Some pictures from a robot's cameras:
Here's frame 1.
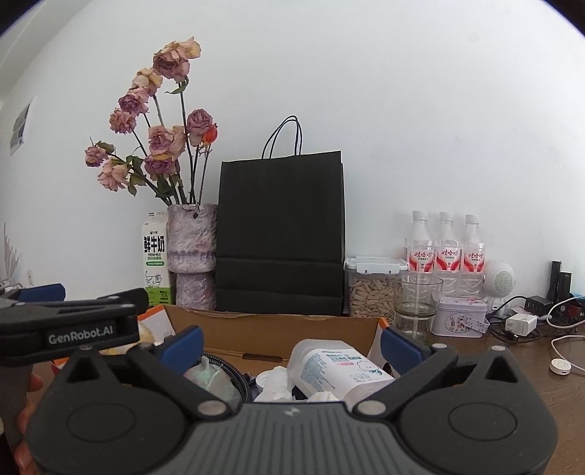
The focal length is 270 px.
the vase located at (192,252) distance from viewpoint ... 0.54 m
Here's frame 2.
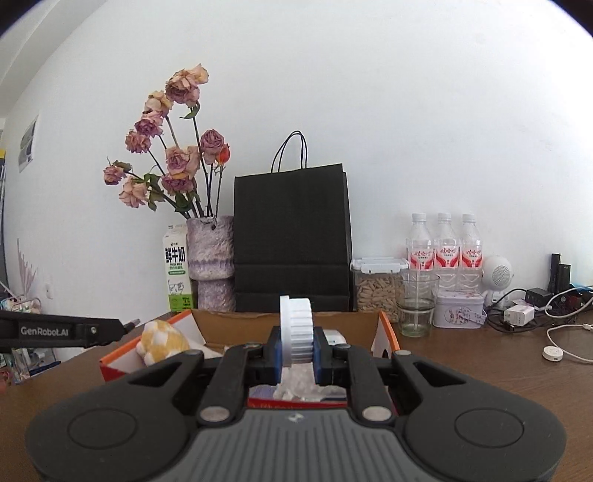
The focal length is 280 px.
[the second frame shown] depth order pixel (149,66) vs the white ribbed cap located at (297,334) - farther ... pixel (149,66)
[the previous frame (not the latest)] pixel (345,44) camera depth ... 0.51 m
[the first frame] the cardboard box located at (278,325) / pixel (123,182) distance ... 0.45 m
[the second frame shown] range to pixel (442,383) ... 0.07 m
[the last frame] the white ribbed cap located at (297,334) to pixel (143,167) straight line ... 0.90 m
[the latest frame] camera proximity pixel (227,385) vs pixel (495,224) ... pixel (227,385)
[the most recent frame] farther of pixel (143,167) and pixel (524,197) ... pixel (143,167)
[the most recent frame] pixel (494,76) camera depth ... 0.46 m
